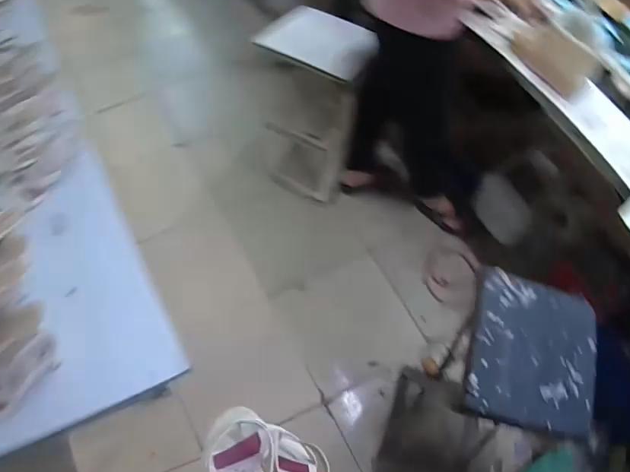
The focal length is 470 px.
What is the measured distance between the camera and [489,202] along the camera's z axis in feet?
5.70

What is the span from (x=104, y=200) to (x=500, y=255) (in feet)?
4.80

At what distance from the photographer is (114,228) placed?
0.78 metres

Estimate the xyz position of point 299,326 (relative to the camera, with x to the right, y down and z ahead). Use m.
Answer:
(-0.046, 0.283, 1.448)

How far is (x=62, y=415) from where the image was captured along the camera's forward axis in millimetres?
626

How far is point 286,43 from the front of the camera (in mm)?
1273

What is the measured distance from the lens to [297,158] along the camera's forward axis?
5.718 feet

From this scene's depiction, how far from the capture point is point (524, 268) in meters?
1.71

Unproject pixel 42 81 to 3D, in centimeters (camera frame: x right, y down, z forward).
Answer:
(-66.3, -40.7, 98.8)

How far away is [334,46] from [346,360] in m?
0.94

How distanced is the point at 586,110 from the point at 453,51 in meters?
0.65

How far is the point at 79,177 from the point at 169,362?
1.335 ft

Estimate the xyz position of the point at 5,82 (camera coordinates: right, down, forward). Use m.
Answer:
(-0.774, -0.420, 0.967)

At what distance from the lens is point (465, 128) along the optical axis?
5.519 feet

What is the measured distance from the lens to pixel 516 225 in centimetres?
171.6

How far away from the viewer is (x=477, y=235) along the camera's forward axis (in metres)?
1.75

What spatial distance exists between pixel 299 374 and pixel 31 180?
3.115ft
